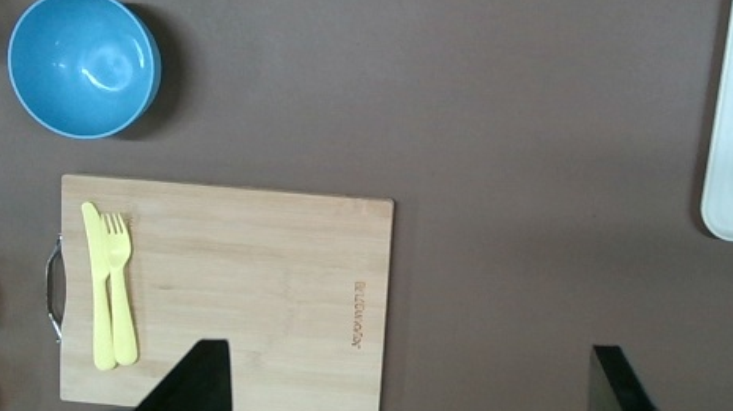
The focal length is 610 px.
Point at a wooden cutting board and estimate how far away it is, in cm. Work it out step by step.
Location: (278, 274)
Endpoints: (67, 288), (385, 314)
Span in the image = √((385 − 67)² + (314 − 288)²) = 319 px
Actual span ≈ 32.3 cm
Depth = focal length × actual span ÷ span in the image = 610 × 32.3 ÷ 319 = 61.8 cm
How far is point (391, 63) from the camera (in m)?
0.599
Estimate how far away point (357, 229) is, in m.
0.605
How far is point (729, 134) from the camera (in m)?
0.602
